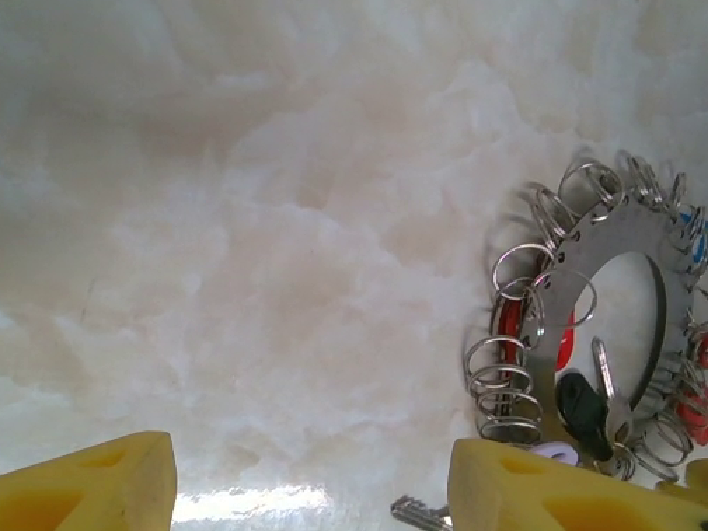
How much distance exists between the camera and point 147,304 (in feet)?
0.459

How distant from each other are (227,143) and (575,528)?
116 millimetres

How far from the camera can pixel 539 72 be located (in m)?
0.210

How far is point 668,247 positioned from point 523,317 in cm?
10.6

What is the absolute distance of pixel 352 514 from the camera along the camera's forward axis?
0.189m

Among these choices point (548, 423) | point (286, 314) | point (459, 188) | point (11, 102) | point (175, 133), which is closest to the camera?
point (11, 102)

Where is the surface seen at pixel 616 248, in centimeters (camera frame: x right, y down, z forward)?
(11.3, -0.7, 24.8)

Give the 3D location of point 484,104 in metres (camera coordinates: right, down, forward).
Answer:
(0.045, -0.056, 0.196)

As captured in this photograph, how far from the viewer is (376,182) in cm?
17.5

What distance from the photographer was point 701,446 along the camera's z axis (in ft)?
1.075

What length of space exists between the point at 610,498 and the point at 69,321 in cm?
11.8

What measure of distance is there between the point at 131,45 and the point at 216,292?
6.6 cm

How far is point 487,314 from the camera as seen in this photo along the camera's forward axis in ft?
0.698

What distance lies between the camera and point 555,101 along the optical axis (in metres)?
0.217

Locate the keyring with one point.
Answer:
[567,287]

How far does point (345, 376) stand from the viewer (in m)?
0.179

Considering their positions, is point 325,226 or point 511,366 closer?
point 325,226

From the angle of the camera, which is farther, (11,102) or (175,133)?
(175,133)
